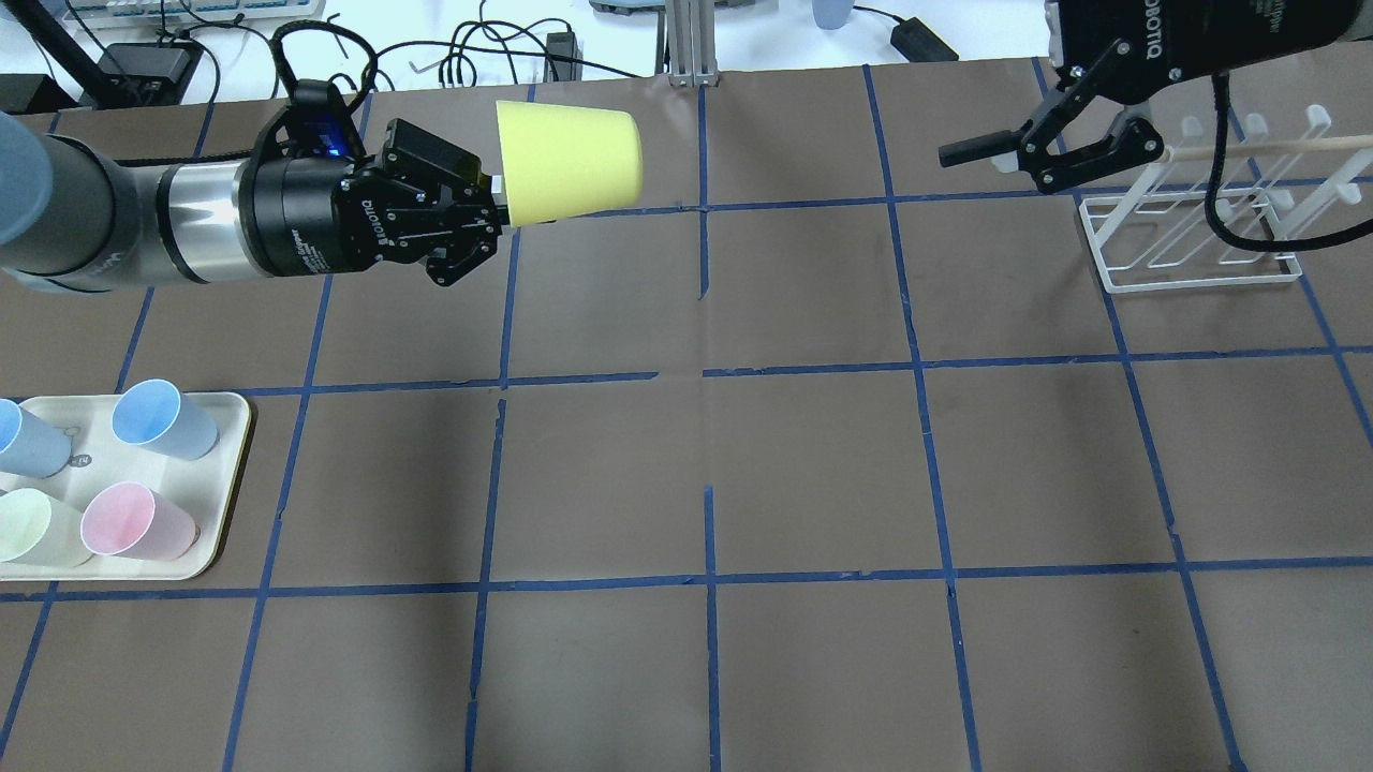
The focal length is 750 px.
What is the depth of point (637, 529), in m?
0.81
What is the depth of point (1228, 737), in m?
0.70
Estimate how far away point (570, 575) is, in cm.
79.6
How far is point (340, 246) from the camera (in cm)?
46.8
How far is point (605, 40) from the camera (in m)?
1.23
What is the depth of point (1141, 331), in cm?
87.5
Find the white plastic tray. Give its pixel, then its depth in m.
(99, 457), 0.877 m
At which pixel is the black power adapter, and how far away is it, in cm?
(911, 36), 116.4 cm
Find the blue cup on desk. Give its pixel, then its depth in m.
(830, 14), 1.180 m
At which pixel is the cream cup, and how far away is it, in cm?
(35, 528), 79.0 cm
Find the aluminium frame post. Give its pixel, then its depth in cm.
(692, 50), 100.5 cm
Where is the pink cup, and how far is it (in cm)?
(123, 519), 80.7 cm
